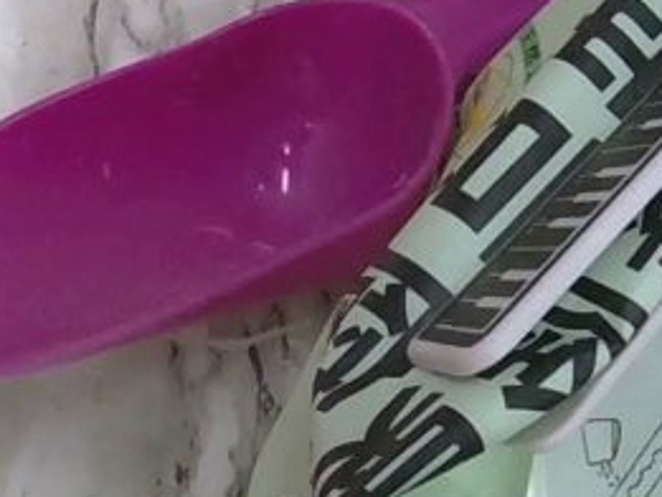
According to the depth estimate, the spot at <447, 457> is 12.8cm from the camera.
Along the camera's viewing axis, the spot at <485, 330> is 13.1cm out.
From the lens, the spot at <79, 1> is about 25.9cm away.
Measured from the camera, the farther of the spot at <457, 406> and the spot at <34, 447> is the spot at <34, 447>.
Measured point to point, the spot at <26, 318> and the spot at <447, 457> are 10.8cm apart.
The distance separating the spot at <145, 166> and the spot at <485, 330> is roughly 12.8cm.
